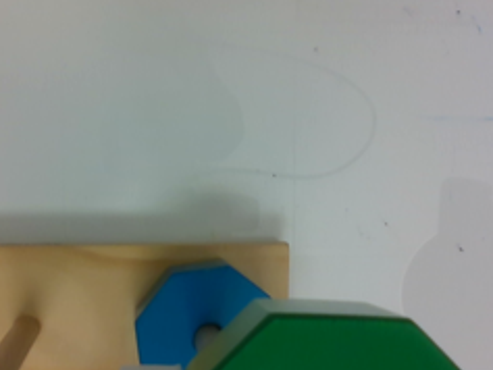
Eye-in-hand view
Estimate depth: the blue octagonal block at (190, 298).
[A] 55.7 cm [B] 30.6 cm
[B]

